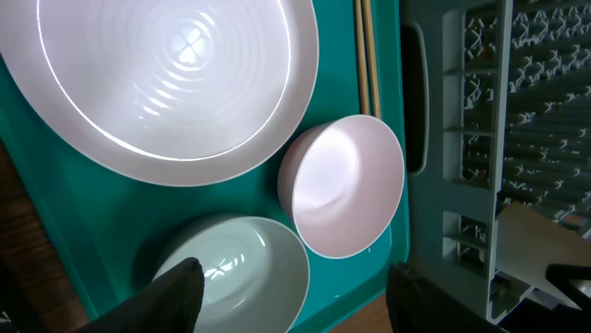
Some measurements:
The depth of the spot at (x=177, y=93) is 20.3 cm.
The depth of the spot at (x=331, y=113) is 27.5 cm.
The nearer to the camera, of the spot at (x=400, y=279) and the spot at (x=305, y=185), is the spot at (x=400, y=279).
